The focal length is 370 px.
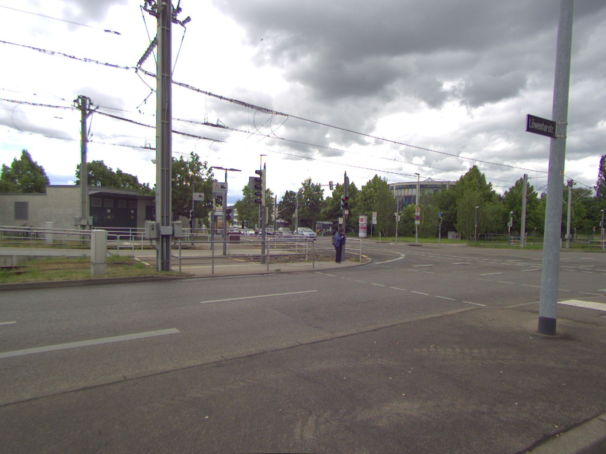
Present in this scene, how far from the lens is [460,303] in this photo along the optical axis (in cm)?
768

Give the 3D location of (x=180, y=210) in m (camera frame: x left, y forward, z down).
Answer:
(11.07, 33.09, -1.47)

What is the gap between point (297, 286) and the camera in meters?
9.02

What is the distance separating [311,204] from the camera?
3076 inches

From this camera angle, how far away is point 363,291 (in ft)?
28.6

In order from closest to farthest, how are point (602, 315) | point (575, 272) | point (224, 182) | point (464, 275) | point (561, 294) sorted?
point (602, 315) < point (561, 294) < point (464, 275) < point (575, 272) < point (224, 182)

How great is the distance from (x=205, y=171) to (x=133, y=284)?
1023 inches

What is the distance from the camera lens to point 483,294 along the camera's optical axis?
8.82m

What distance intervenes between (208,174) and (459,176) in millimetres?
52001

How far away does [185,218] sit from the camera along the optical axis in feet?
128

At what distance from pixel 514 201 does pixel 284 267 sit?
67.2 meters

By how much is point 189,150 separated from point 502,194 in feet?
195

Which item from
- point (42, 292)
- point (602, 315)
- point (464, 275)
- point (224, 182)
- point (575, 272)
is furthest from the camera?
point (224, 182)

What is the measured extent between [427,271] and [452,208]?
56056 mm

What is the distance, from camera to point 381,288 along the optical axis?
367 inches

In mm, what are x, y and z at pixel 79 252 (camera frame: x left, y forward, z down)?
(9019, 14543, 1011)

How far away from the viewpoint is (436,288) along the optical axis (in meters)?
9.53

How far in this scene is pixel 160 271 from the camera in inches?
400

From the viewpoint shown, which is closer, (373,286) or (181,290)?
(181,290)

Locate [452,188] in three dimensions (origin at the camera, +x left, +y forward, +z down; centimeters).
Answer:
(-2592, 6645, -649)

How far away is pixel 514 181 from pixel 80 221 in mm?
70844

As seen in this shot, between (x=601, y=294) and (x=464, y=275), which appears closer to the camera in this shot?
(x=601, y=294)

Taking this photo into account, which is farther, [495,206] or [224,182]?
[495,206]
